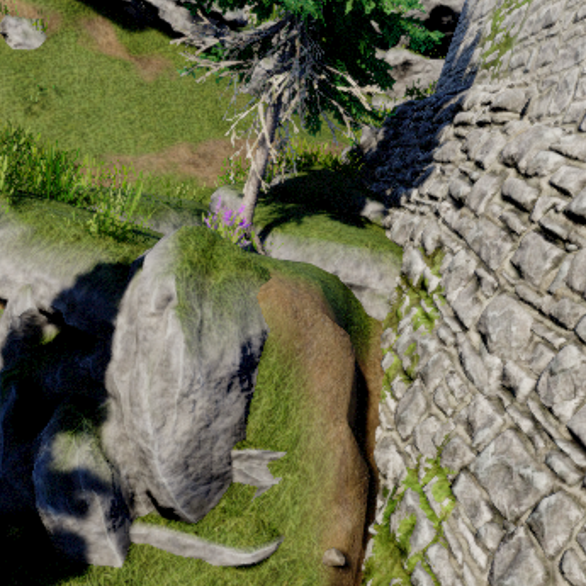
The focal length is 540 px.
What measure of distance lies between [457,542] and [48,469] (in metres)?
4.01

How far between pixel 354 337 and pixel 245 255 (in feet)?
6.71

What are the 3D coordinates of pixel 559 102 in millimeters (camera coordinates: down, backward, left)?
(-2419, -7195, -3494)

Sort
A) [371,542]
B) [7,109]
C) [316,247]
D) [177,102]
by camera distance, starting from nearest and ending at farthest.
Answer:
[371,542] → [316,247] → [7,109] → [177,102]

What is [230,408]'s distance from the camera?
5.81m

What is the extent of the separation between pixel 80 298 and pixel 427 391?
4.17 m

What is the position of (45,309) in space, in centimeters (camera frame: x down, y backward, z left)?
(26, -673, 285)

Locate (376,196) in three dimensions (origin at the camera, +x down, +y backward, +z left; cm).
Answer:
(-196, -1181, -182)

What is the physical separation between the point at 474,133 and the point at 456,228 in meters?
2.11

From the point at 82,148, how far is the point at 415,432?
12733mm

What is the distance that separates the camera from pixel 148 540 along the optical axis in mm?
5691

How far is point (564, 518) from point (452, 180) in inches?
229

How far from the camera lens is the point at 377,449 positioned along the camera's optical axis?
22.5ft

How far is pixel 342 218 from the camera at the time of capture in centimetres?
1125

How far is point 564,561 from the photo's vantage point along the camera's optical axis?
3.54 meters

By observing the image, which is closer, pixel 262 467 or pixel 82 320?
pixel 262 467

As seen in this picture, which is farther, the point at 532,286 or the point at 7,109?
the point at 7,109

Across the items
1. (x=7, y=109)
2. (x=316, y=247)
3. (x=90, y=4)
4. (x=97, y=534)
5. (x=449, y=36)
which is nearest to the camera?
(x=97, y=534)

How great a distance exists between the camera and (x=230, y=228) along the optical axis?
763cm

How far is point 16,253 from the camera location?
7077 mm

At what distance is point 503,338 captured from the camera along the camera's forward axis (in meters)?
5.48

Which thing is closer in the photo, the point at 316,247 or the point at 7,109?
the point at 316,247

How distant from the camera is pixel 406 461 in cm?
623
